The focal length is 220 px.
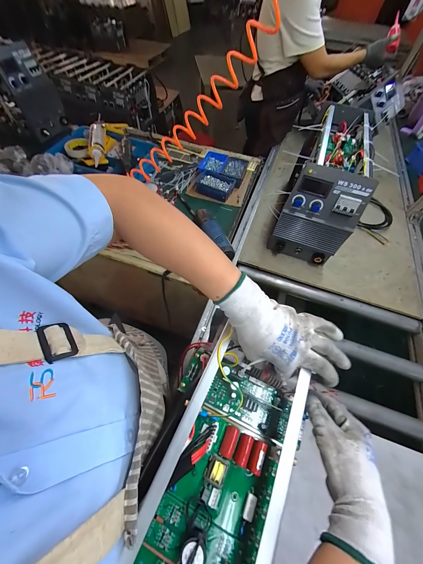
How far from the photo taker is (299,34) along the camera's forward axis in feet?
3.38

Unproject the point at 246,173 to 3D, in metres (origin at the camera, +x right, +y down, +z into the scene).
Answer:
(0.162, -0.501, 1.006)

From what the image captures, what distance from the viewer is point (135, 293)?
926 millimetres

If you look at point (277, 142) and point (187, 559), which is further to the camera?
point (277, 142)

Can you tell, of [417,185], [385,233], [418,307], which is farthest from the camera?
[417,185]

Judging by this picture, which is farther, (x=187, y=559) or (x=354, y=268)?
(x=354, y=268)

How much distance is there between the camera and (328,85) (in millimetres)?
1246

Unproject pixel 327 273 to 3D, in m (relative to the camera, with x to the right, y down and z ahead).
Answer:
(0.396, -0.030, 0.749)

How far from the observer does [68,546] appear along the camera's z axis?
0.15 metres

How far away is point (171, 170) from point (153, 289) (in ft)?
1.82

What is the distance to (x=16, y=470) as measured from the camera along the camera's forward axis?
0.15 meters

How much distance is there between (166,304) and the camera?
2.895ft

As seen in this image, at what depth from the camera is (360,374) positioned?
1.30 metres

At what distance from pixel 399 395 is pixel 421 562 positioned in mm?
1050

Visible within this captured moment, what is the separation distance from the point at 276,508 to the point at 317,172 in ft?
2.11

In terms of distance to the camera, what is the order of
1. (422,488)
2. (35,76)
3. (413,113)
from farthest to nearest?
(413,113) → (35,76) → (422,488)

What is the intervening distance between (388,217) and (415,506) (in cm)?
91.4

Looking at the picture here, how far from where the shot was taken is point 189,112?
2.045 ft

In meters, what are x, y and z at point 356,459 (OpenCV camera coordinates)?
(0.152, 0.186, 0.230)

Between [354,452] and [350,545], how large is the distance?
7.3 cm

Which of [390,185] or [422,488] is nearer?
[422,488]

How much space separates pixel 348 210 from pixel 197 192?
0.58 m

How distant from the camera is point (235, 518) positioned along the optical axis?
0.24m
